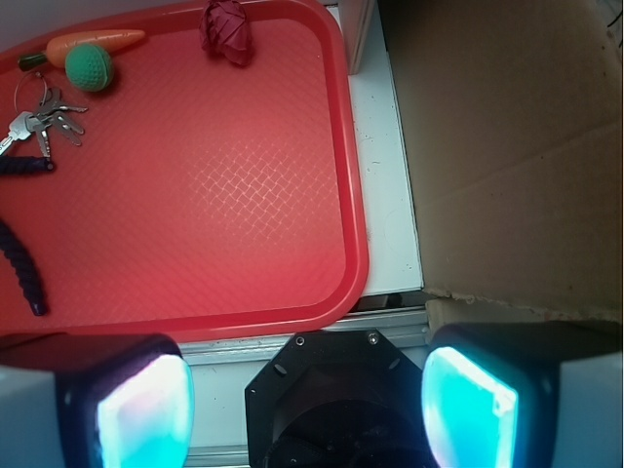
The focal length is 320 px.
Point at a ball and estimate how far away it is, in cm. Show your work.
Location: (90, 70)
Edge pixels: (65, 67), (113, 67)
Size in pixels = 113 - 65 = 48 px
Physical size: about 4.3 cm
Depth = focal length * physical size / size in pixels = 320 * 4.3 / 48 = 28.7 cm
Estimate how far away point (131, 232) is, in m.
0.30
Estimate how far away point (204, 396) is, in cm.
29.1
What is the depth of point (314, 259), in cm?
29.6
